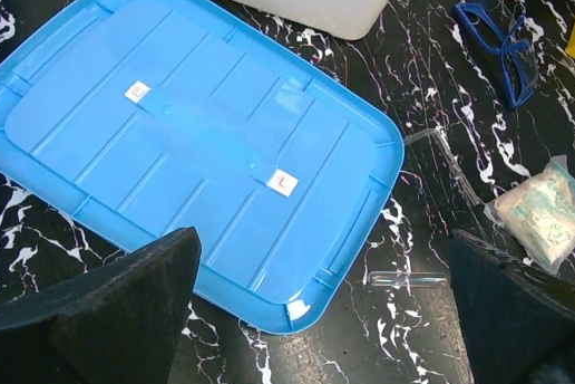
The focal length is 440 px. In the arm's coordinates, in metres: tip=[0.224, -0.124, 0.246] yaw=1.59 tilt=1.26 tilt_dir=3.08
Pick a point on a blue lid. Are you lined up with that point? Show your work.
Blue lid: at (147, 113)
Spot straight below the gripper: (250, 305)
Gap right in the picture ≈ -0.105 m
Gap up in the picture ≈ 0.160 m
Picture right, in the arm's axes = (cos(yaw), sin(yaw)) = (cos(1.59), sin(1.59)) = (-0.019, 1.000)
Picture up, in the arm's axes = (-sin(yaw), cos(yaw)) = (-1.000, -0.019)
Move = gap right * picture right + gap up * picture up = -0.105 * (-0.019, 1.000) + 0.160 * (-1.000, -0.019) = (-0.158, -0.108) m
Goal = tip + move = (0.224, -0.124) + (-0.158, -0.108) = (0.066, -0.232) m
Distance to move = sqrt((-0.158)^2 + (-0.108)^2) = 0.191 m
Lined up (within 0.02 m)? 0.191 >= 0.02, so no
